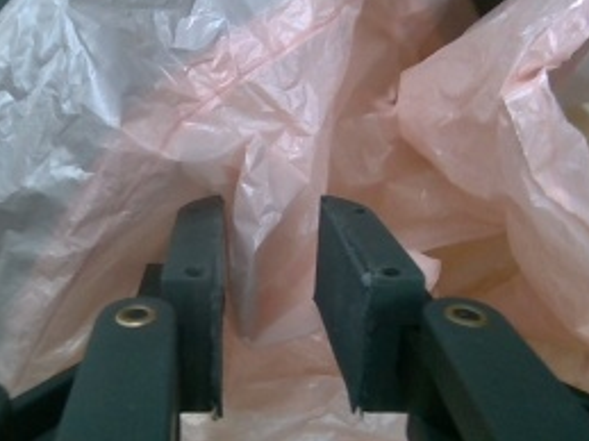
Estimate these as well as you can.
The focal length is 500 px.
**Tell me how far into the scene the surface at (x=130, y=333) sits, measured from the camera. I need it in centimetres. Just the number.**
6.2

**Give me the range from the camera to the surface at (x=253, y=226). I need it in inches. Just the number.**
3.9

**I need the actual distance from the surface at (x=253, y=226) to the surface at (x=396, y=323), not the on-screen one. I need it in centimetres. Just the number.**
3.5

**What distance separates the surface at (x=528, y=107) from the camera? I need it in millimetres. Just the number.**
117

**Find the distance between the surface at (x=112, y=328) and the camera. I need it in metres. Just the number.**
0.063

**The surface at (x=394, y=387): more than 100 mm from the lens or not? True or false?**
False

